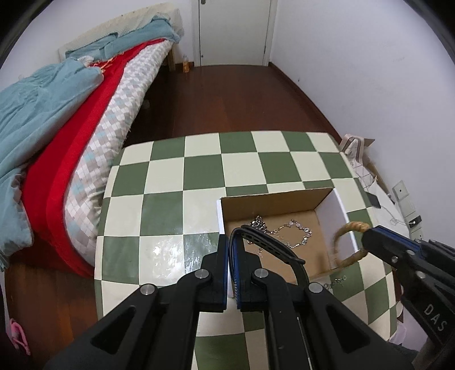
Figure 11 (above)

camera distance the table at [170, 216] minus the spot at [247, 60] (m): -1.408
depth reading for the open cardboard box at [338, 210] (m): 0.217
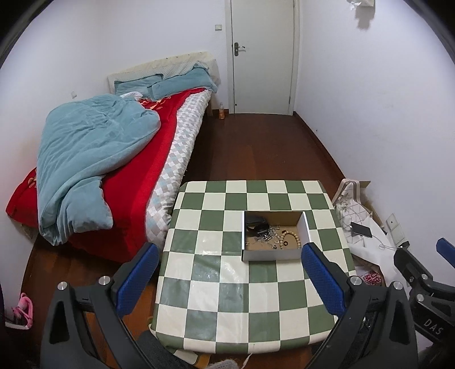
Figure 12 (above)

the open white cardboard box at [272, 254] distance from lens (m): 0.402
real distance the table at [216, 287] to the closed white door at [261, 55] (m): 2.327
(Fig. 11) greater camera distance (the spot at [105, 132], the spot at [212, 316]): spot at [105, 132]
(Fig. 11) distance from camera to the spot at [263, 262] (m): 0.236
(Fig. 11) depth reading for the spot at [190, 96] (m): 1.250
